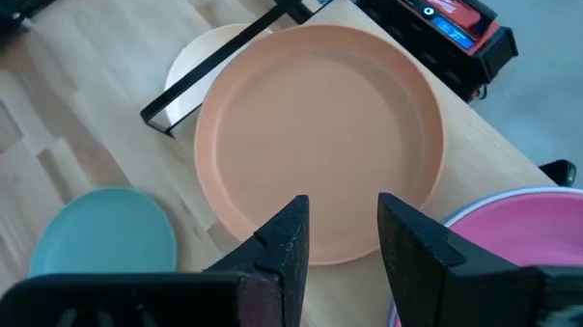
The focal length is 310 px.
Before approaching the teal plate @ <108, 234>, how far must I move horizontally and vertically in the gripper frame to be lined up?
left: 10.9 inches / down: 7.2 inches

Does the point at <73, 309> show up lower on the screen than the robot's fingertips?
yes

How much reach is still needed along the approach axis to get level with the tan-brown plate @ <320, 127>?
6.0 inches

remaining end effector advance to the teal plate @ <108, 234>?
9.5 inches

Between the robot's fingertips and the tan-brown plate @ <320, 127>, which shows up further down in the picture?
the robot's fingertips

